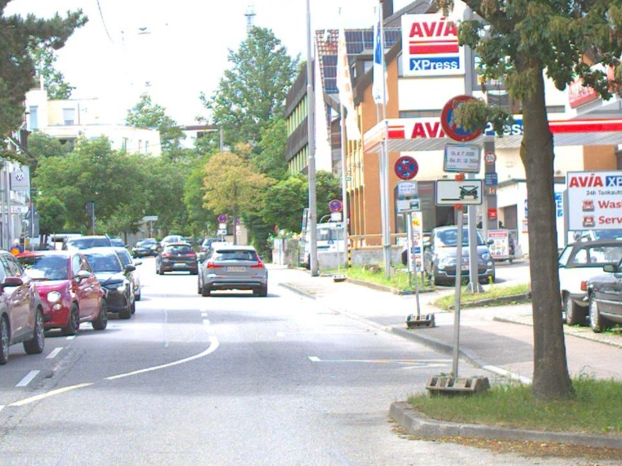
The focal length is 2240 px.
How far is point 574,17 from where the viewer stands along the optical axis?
66.4ft

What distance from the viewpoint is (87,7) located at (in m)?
52.9

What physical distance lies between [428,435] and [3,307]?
12.8m

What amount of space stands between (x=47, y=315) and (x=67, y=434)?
14.0 meters

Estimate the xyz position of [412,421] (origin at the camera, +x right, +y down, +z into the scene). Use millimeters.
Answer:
(843, 1561, 18682)

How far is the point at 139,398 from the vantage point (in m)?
21.8

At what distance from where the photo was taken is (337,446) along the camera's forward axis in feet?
53.9

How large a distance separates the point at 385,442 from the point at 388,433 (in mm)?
755

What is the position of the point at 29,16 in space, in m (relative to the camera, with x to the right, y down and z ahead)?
(-6.66, -5.09, 52.72)

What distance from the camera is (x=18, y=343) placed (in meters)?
29.5

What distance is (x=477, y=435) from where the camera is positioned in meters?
16.9

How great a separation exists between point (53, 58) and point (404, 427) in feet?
110

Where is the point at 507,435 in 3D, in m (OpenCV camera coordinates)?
(1.46, 1.50, 16.68)

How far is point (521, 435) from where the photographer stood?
16589mm

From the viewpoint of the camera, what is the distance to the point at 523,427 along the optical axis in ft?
54.6

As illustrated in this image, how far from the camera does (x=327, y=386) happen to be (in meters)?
23.9
